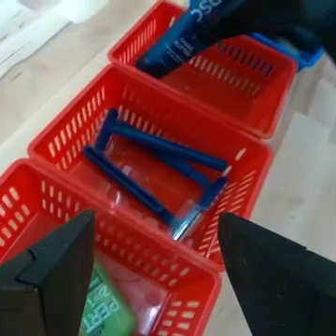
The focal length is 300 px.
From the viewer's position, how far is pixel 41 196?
21.4 cm

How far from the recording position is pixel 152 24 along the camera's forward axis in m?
0.310

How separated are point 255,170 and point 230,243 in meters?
0.150

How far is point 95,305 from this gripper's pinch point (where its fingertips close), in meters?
0.111

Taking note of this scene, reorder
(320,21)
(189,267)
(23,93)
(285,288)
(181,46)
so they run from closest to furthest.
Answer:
(285,288) < (320,21) < (189,267) < (181,46) < (23,93)

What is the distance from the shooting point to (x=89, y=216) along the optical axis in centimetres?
9.7

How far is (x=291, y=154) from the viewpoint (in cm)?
32.6

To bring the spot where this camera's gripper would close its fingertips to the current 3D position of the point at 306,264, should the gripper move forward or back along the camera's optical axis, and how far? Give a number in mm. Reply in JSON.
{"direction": "back", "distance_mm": 38}

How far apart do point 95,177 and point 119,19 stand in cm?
22.3

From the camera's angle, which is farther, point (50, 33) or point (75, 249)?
point (50, 33)

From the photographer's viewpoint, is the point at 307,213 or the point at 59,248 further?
the point at 307,213

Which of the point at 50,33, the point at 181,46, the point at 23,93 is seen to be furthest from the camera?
the point at 50,33

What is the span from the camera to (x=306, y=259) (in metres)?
0.074

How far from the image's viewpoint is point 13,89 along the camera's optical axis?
28.4 centimetres

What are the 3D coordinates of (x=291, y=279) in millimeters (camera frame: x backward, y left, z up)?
(-69, -27, -24)

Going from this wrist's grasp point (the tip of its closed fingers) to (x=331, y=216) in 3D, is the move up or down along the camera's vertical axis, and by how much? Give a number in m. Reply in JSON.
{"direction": "down", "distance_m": 0.025}

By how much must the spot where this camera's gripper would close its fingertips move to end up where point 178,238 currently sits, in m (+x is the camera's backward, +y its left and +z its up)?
(-0.129, -0.011, -0.035)

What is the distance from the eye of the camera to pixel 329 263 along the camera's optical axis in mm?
72

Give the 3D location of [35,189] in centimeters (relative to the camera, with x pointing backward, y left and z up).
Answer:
(-20.8, 9.6, -1.5)

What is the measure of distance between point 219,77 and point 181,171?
0.136 m

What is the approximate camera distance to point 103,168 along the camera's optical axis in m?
0.254

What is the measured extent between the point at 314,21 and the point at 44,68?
0.827 feet

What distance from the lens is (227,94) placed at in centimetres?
34.3

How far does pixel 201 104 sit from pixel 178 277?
13.4cm

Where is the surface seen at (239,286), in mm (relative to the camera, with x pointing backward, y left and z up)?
(-94, -21, -36)

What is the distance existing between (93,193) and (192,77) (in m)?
0.208

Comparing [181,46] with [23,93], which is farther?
[23,93]
